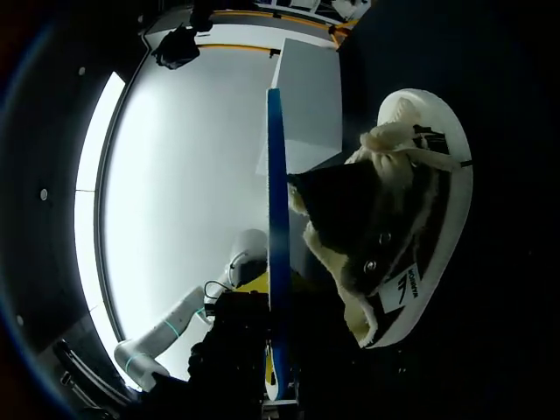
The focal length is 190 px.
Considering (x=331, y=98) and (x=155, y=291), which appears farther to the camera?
(x=155, y=291)

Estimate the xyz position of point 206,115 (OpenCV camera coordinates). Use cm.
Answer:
(-67.8, -83.0, 141.9)

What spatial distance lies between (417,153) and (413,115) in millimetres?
34

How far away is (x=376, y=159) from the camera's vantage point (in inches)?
4.27

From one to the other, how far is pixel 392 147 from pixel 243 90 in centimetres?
177.4

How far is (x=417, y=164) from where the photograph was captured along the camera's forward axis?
9.3cm

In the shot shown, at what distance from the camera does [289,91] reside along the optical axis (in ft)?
1.00

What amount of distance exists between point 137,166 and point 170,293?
4.057ft

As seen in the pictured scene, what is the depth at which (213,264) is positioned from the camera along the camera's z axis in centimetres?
145.0

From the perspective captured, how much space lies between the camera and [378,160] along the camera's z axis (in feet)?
0.35

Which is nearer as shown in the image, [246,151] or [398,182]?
[398,182]

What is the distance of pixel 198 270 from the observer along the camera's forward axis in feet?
4.68

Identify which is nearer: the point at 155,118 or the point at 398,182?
the point at 398,182

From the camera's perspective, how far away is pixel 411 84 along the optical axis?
14.1cm

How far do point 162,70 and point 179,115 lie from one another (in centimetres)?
80.0

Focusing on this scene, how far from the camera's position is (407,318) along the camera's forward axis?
109mm

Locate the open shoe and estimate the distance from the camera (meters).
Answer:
(411, 236), 0.097 meters

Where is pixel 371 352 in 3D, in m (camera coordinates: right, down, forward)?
(0.113, 0.181, 0.158)
